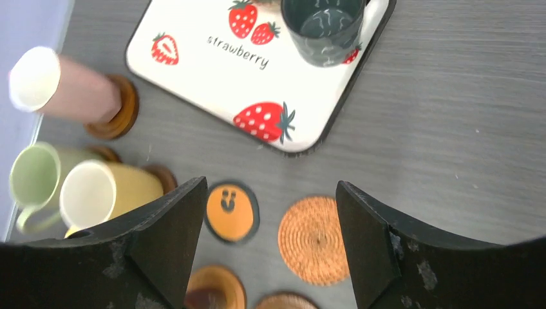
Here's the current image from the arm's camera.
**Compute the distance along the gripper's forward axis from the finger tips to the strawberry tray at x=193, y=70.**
roughly 0.29 metres

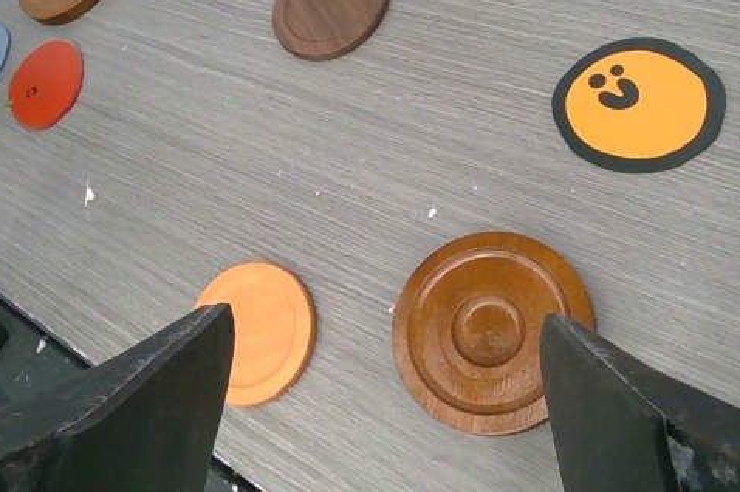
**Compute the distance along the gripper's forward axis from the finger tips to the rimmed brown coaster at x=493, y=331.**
roughly 0.11 metres

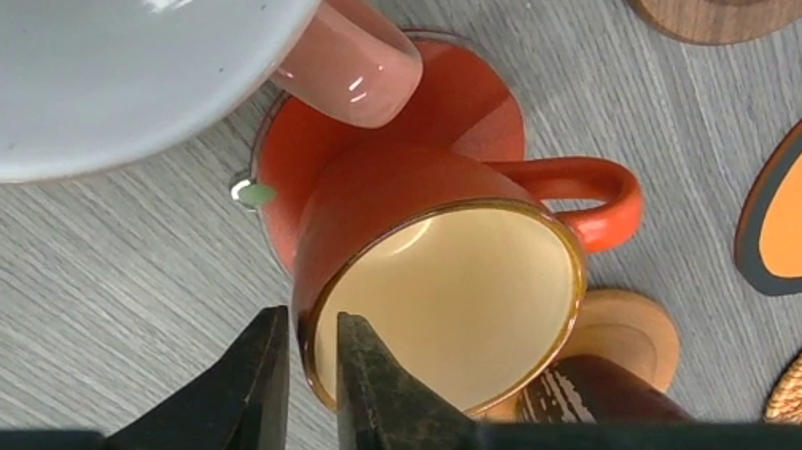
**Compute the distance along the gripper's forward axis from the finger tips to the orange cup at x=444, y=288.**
roughly 0.01 metres

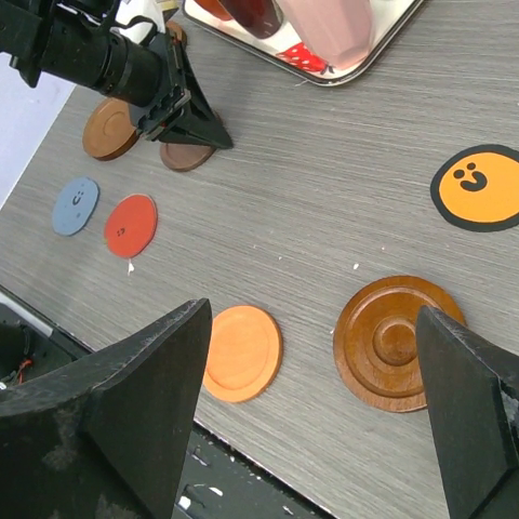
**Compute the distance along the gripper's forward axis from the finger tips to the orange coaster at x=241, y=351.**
roughly 0.13 metres

